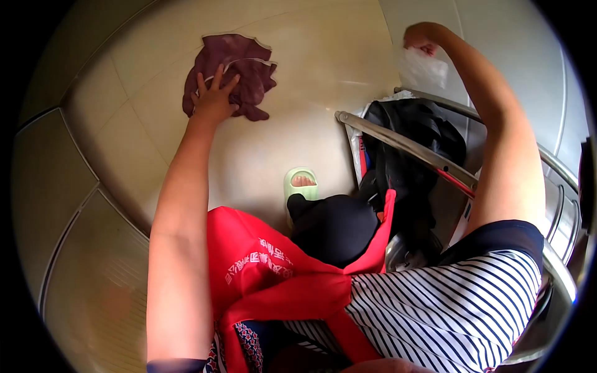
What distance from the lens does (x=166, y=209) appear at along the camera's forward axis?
7.82 inches

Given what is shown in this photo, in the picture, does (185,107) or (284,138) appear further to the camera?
(284,138)

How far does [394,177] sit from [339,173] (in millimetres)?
243

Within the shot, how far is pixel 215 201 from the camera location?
0.562m

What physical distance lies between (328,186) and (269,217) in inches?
9.27

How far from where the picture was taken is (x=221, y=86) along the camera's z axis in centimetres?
37.8

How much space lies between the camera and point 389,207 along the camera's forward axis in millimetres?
266

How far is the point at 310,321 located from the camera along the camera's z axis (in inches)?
7.11

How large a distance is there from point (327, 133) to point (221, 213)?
0.387 m

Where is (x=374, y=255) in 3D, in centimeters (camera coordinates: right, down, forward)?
(9.7, 9.5, 23.7)

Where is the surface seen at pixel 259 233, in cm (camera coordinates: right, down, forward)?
(-9.2, 10.0, 39.0)

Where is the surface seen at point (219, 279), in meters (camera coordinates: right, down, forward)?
(-0.179, 0.199, 0.344)

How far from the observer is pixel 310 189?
0.590 meters

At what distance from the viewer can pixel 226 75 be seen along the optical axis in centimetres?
37.5

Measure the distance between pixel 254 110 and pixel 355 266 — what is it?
16.20 inches

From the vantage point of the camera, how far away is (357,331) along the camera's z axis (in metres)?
0.134

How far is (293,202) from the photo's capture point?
0.577 metres

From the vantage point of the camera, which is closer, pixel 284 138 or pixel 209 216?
pixel 209 216

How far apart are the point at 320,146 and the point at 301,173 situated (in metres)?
0.105

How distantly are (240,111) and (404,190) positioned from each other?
1.518 ft
